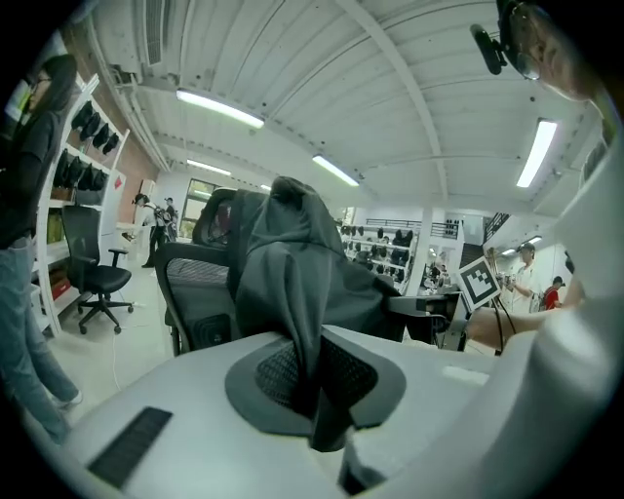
Input: Depth of the spot at [197, 281] from the viewer?
A. 0.36 meters
B. 0.74 meters
C. 0.08 meters
D. 0.17 meters
Output: A.
Input: Depth of the spot at [365, 156] from the viewer?
A. 1.06 meters
B. 1.62 meters
C. 2.48 meters
D. 0.69 meters
Output: C.
Input: Depth of the spot at [348, 243] from the viewer?
A. 2.58 meters
B. 3.90 meters
Output: B.
Input: Depth of the spot at [342, 146] from the viewer?
A. 4.07 meters
B. 2.37 meters
Output: B.
Input: Depth of the spot at [181, 257] from the viewer?
A. 0.16 meters
B. 0.31 meters
Output: B.
Input: Depth of the spot at [297, 138] from the viewer?
A. 2.28 meters
B. 4.56 meters
Output: A.
